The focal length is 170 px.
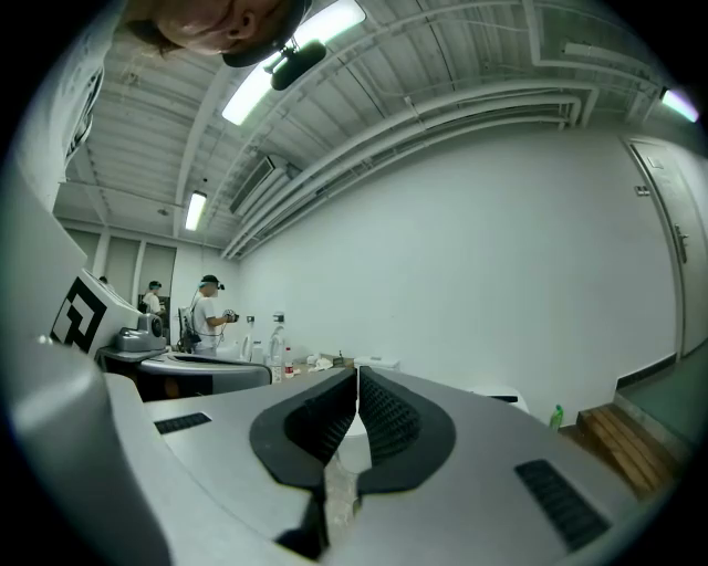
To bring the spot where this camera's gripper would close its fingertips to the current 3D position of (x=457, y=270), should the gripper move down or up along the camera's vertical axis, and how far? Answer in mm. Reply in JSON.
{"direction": "up", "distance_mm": 178}

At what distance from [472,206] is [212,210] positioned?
152.37 inches

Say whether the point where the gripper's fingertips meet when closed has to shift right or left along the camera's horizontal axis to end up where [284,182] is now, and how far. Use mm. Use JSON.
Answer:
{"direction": "left", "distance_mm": 937}

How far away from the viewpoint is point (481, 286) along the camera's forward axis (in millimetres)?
1093

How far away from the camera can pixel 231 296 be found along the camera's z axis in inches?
148.08

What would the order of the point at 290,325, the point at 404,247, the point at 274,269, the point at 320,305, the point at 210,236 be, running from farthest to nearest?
the point at 210,236, the point at 274,269, the point at 290,325, the point at 320,305, the point at 404,247

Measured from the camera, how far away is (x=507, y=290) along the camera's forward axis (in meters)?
0.985

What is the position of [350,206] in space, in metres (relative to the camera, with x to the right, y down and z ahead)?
(-0.104, -0.965, 1.901)

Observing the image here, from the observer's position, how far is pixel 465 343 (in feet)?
3.660

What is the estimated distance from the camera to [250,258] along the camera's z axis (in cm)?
352.8

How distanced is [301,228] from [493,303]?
2531 mm

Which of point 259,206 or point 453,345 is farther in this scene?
point 259,206

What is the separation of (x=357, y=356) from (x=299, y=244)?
69.70 inches

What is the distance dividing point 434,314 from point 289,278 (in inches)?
81.48

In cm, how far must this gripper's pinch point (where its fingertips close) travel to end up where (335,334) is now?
180.8

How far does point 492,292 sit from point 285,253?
2.729 meters

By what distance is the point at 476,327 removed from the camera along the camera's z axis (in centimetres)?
108.4

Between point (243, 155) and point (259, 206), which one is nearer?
point (243, 155)

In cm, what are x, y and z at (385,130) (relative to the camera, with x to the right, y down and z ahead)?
(26.5, -154.1, 129.8)

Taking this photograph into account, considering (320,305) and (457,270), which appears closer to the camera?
(457,270)

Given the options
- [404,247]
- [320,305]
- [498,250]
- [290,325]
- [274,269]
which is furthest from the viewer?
[274,269]

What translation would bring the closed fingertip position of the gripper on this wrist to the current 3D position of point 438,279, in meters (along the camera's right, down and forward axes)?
(0.657, -0.110, 1.180)

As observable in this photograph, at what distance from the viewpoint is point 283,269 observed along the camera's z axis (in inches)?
101.37

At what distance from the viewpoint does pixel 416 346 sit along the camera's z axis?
1324mm

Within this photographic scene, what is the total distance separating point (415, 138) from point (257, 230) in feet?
9.151

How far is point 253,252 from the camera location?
3434 millimetres

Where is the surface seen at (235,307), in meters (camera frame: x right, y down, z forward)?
(-3.241, 0.571, 3.792)
